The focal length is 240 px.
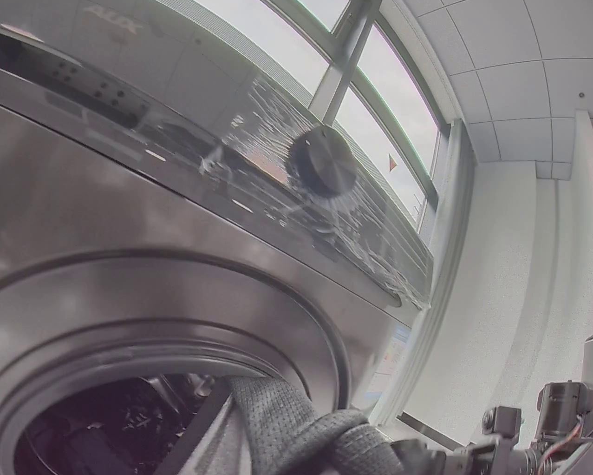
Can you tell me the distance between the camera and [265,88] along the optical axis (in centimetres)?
17.2

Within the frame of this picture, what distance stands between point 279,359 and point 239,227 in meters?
0.13

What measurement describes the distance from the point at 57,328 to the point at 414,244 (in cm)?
38.9

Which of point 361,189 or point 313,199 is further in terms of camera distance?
point 361,189

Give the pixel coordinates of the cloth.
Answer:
[303, 440]

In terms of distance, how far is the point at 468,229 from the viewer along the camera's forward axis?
2.28 metres

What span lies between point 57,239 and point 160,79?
11.2cm

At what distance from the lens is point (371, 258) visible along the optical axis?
0.811 ft

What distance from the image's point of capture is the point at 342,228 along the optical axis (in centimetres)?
21.5

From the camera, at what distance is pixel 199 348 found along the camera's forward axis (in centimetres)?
15.6

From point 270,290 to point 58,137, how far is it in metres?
0.18

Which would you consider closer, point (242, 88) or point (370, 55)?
point (242, 88)

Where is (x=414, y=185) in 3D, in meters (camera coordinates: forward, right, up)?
(2.046, 1.030, 0.456)

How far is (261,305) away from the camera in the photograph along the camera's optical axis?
0.627ft

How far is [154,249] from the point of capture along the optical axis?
131 millimetres

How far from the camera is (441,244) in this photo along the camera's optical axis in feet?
6.41

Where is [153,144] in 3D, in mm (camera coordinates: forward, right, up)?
(123, -82, 57)
